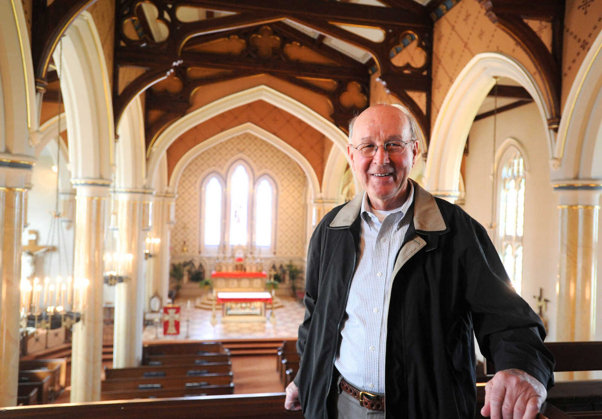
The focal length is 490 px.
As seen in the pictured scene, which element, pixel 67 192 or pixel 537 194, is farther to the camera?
pixel 67 192

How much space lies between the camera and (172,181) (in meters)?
13.7

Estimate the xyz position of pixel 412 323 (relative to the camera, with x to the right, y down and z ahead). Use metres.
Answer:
(0.32, 0.32, 1.41)

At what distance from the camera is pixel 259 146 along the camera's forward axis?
19.2 metres

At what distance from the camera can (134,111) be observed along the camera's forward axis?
925 centimetres

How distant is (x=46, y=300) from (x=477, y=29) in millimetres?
6263

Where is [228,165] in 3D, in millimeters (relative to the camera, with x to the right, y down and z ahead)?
(-2781, -1702, 19016)

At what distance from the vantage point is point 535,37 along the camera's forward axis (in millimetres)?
5117

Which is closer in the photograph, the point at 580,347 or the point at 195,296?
the point at 580,347

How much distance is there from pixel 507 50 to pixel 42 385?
8.44 meters

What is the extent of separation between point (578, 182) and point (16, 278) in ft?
17.4

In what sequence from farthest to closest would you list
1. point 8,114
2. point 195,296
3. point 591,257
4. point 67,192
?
point 195,296, point 67,192, point 591,257, point 8,114

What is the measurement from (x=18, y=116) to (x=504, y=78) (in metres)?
7.51

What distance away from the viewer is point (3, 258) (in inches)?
163

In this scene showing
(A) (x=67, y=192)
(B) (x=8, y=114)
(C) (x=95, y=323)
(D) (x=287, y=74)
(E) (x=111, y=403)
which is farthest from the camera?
(A) (x=67, y=192)

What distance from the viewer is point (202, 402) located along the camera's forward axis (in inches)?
68.4

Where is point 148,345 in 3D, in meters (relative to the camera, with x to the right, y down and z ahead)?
(-3.40, 3.04, 11.07)

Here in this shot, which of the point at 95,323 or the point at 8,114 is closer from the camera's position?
the point at 8,114

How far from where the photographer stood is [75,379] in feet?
22.7

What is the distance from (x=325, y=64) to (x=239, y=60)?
180 centimetres

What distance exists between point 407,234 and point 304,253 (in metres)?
18.3

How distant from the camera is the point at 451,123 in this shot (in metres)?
7.27

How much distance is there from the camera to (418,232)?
145 cm
